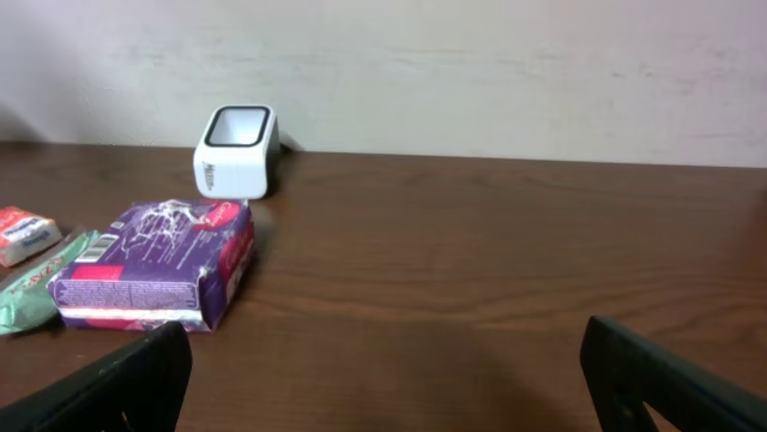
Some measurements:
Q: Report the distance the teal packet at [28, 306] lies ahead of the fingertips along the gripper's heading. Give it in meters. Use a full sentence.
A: The fingertips would draw level with the teal packet at [28, 306] after a forward move of 0.15 meters.
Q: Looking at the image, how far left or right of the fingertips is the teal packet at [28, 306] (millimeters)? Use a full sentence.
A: To line the gripper up with the teal packet at [28, 306], it needs to move 259 millimeters to the left.
